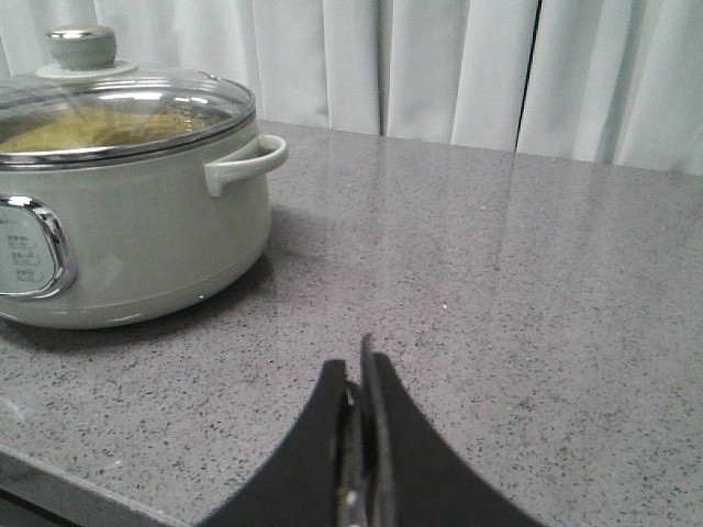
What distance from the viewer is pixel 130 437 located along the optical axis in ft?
1.034

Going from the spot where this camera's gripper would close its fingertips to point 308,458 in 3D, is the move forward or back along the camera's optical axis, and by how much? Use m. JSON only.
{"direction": "back", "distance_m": 0.040}

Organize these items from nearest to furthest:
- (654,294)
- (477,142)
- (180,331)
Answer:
(180,331), (654,294), (477,142)

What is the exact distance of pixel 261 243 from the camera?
0.452 meters

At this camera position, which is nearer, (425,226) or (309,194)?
(425,226)

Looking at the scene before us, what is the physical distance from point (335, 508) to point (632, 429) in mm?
317

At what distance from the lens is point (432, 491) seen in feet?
0.222

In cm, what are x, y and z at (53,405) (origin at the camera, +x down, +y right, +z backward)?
(9.5, -18.2, -33.6)

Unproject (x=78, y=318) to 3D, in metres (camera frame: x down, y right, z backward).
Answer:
(0.046, -0.182, -0.369)

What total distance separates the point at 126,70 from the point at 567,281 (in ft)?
1.298

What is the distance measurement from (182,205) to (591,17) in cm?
55.0

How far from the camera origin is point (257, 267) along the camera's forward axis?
1.577ft

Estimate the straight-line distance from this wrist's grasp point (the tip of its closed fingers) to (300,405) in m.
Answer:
0.232

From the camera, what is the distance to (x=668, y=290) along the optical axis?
0.452 meters

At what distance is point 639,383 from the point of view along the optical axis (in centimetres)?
35.6

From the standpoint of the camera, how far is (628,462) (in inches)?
11.87

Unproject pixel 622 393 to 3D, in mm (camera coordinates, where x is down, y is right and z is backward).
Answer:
(91, 175, -348)

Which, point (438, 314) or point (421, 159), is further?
point (421, 159)

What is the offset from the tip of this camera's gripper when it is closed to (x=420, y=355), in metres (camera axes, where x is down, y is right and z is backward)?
(0.041, 0.047, -0.262)

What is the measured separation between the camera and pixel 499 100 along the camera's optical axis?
2.388 ft

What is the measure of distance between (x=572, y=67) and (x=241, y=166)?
504 mm

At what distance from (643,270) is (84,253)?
1.470 ft

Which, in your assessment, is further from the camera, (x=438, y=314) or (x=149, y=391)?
(x=438, y=314)

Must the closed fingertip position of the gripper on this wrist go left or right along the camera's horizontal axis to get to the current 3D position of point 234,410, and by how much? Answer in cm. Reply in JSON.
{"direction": "left", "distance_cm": 7.3}

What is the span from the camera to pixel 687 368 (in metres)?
0.369

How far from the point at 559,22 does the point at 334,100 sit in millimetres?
324

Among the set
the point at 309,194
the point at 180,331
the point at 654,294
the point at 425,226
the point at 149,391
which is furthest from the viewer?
the point at 309,194
